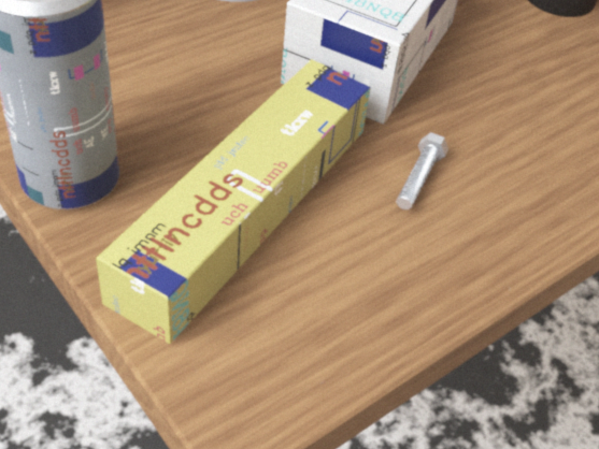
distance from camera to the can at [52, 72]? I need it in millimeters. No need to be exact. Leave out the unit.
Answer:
414
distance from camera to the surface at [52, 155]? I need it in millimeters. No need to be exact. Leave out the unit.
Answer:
453
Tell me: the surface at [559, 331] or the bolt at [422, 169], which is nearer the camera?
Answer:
bolt at [422, 169]
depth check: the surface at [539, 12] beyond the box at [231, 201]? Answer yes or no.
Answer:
Yes.
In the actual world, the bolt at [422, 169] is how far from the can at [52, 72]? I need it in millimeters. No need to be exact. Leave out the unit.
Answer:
215
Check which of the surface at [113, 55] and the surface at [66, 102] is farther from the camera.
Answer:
surface at [113, 55]
